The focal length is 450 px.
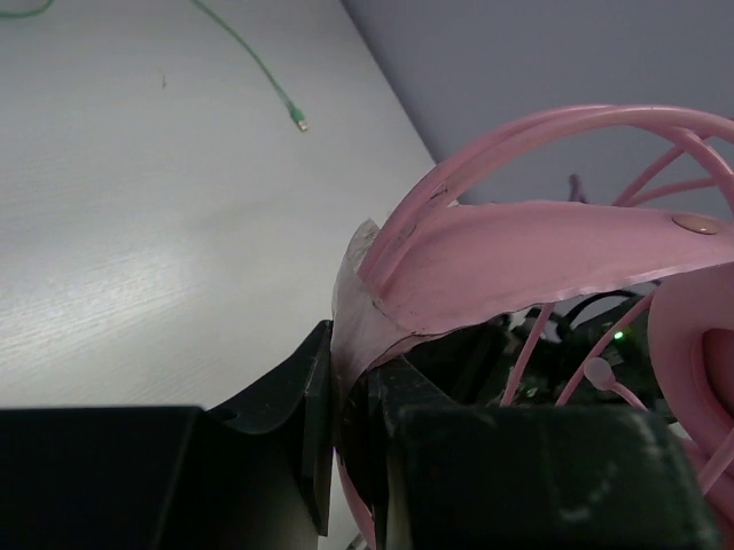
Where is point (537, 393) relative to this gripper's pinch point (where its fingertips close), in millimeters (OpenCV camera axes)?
(124, 63, 167)

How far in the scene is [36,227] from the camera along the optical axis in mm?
352

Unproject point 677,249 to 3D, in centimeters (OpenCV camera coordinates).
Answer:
(7.8, -0.8, 11.3)

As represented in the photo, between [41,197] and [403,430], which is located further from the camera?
[41,197]

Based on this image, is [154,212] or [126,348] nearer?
[126,348]

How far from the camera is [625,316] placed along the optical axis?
275 millimetres

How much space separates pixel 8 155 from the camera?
0.360 m

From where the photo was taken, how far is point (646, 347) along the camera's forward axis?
266 mm

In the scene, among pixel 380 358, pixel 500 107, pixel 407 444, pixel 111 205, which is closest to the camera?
pixel 407 444

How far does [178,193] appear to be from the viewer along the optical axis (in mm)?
450

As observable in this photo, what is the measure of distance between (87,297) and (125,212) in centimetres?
9.0

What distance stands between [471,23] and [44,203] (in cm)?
66.7

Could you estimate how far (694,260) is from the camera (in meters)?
0.112

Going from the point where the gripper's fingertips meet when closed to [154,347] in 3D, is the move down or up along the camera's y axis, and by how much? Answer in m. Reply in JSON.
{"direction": "down", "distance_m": 0.040}

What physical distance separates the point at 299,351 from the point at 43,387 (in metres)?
0.304

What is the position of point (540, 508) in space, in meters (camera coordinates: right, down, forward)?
(0.011, 0.015, 0.030)

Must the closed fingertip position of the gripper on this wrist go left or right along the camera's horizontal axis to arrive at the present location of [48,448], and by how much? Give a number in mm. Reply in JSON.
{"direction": "left", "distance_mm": 18}

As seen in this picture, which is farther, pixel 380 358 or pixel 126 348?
pixel 126 348

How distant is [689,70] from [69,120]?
735 millimetres

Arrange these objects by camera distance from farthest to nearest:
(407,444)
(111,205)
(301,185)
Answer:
1. (301,185)
2. (111,205)
3. (407,444)

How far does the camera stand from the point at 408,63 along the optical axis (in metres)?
0.807

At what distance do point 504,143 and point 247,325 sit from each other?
37.2 centimetres

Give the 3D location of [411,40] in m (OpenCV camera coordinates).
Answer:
(0.073, -0.428, 0.792)

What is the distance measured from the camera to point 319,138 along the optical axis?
632mm

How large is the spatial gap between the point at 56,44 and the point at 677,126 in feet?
1.704

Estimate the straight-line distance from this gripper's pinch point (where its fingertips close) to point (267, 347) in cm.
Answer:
32.1

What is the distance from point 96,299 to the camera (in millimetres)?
362
